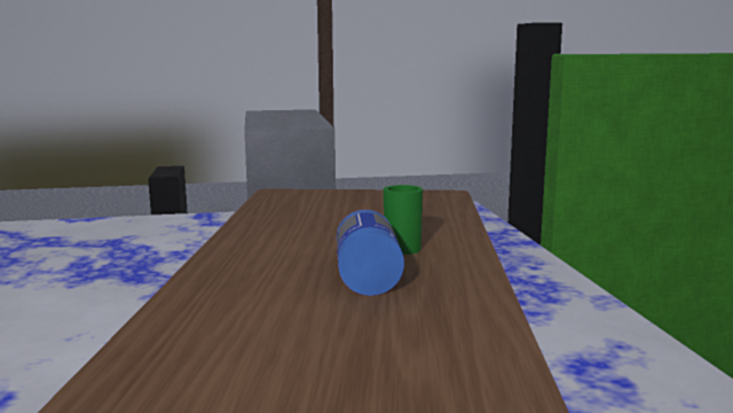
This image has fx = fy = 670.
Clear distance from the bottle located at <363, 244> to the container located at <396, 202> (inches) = 0.3
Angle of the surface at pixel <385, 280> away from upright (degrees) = 0
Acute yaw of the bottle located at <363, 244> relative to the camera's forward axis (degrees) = 4
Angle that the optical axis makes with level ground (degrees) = 14
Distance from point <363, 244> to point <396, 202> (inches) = 4.0
